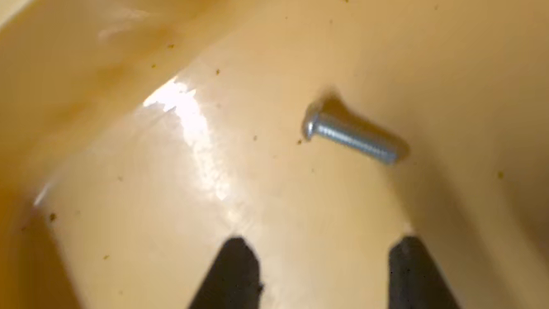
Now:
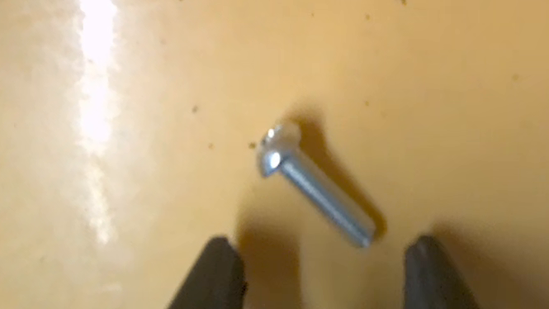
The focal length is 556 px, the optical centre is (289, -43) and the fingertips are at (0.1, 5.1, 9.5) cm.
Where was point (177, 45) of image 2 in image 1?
[227, 103]
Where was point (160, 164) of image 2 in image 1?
[249, 185]
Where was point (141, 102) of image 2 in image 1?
[221, 151]
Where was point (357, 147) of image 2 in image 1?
[363, 102]
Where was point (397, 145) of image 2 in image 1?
[385, 92]
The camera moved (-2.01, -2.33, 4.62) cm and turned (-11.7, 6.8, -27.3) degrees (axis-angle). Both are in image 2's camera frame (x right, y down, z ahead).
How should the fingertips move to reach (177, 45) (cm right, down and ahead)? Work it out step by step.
In image 1: (227, 103)
Lens distortion: small
Corrected for the turn = (227, 103) rotated by (11.7, -6.8, 27.3) degrees = (130, -67)
Shift in y = -67 − 45 = -112 px
Pixels from centre = -67 − (-43) = -24 px
Depth = (focal length × move down − pixels from centre × move ahead) ÷ shift = (556 × (-2.33) − (-24) × 4.62) ÷ (-112) = (-1295.48 − (-110.88)) ÷ (-112) = -1184.6 ÷ (-112) = 10.6 cm
Right of the camera = (x − centre x) × depth ÷ focal length = (177 − 289) × 10.6 ÷ 556 = -2.1 cm
Down from the camera = (y − centre y) × depth ÷ focal length = (45 − (-43)) × 10.6 ÷ 556 = 1.7 cm
Offset = (right, down, depth) − fingertips = (-2.1, 1.7, 10.6) − (0.1, 5.1, 9.5) = (-2.2, -3.4, 1.1) cm
Between the fingers? no
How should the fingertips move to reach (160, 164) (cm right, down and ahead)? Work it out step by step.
In image 1: (249, 185)
Lens distortion: small
Corrected for the turn = (249, 185) rotated by (11.7, -6.8, 27.3) degrees = (116, 12)
Shift in y = 12 − 164 = -152 px
Pixels from centre = 12 − (-43) = 55 px
Depth = (focal length × move down − pixels from centre × move ahead) ÷ shift = (556 × (-2.33) − 55 × 4.62) ÷ (-152) = (-1295.48 − 254.1) ÷ (-152) = -1549.58 ÷ (-152) = 10.2 cm
Right of the camera ≈ -2.4 cm
Down from the camera ≈ 3.5 cm
Offset = (right, down, depth) − fingertips = (-2.4, 3.5, 10.2) − (0.1, 5.1, 9.5) = (-2.5, -1.6, 0.7) cm
Between the fingers? maybe
